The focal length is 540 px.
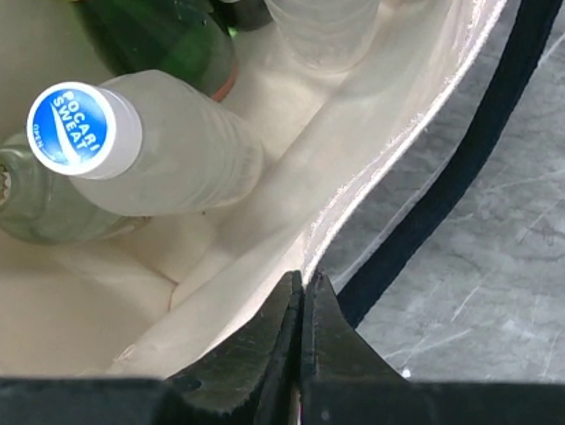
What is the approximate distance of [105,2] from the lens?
0.23 m

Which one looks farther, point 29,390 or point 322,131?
point 322,131

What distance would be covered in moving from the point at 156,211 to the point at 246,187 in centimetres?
11.2

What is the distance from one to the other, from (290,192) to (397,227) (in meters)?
0.08

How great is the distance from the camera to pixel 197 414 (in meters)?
0.04

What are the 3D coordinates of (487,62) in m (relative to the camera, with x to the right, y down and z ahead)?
(0.140, -0.103, 0.356)

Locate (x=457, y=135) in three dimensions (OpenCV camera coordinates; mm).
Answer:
(120, -53, 361)

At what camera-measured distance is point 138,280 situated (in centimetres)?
34.8

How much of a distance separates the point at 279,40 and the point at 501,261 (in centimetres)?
21.5

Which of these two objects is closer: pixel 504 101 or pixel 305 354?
pixel 305 354

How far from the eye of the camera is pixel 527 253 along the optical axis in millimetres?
359

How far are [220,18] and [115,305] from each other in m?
0.18

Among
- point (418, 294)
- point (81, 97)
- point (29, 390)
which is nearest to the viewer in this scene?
point (29, 390)

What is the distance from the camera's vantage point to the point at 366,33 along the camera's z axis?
0.30 m

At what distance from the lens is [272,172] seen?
0.36 meters

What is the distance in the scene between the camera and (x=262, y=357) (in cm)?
8.7

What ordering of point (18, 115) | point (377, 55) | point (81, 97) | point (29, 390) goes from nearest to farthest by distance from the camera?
point (29, 390), point (81, 97), point (18, 115), point (377, 55)

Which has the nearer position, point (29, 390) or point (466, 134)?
point (29, 390)

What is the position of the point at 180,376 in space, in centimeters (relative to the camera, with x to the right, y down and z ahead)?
(-1.5, 2.4, 8.0)

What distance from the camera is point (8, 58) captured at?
0.26 m

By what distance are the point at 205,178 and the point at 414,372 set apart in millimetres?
224

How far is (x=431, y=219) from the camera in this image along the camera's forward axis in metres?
0.36

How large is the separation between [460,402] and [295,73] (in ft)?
1.15
